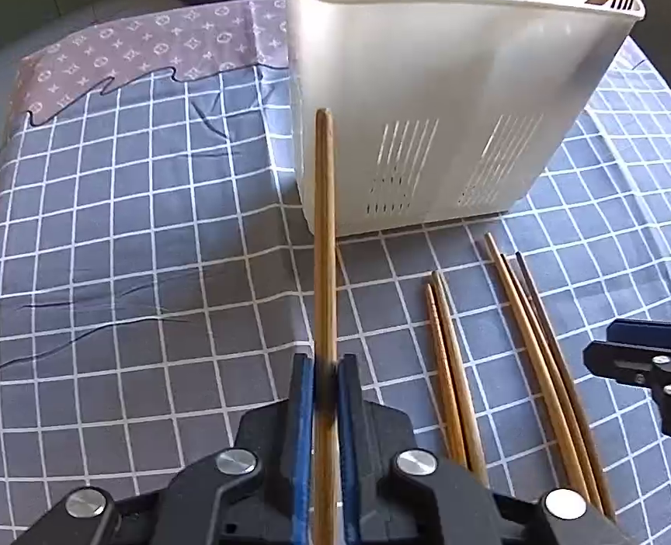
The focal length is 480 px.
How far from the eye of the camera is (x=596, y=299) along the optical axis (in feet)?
0.868

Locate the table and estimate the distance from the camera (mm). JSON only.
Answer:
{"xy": [94, 227], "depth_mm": 265}

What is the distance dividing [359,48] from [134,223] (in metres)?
0.183

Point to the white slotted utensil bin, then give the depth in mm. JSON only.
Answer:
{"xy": [451, 118], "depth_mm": 188}

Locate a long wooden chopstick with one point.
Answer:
(323,242)

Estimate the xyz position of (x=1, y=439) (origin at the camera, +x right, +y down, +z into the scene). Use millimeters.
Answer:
(-183, 95, 205)

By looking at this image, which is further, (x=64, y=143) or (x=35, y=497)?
(x=64, y=143)

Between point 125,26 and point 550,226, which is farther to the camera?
point 125,26

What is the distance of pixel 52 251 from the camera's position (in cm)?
25.6

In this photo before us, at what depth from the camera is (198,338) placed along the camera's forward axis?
0.241m

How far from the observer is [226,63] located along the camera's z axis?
332mm

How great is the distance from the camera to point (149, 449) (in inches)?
8.40

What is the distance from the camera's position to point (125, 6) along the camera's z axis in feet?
4.760

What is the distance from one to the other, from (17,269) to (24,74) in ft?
0.708

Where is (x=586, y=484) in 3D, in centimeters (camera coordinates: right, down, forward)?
(13.5, 11.5, 21.3)

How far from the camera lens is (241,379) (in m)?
0.233

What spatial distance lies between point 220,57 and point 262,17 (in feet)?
0.199

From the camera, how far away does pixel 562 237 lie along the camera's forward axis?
0.926 ft

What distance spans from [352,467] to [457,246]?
209mm

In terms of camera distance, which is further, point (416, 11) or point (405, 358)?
point (405, 358)
